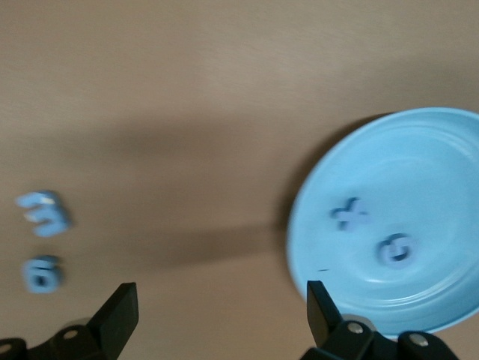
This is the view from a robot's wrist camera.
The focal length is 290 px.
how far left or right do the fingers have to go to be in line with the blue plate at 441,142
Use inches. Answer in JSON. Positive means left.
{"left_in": -7}
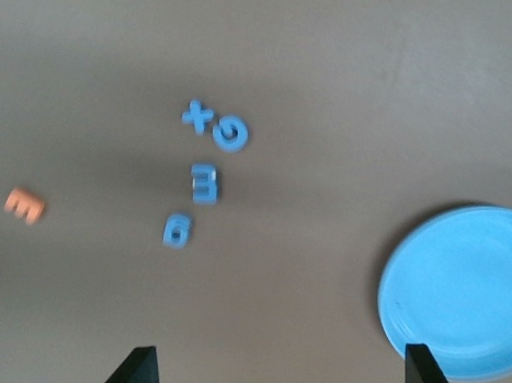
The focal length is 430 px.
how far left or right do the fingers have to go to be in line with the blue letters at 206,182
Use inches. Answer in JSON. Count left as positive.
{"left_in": 3}
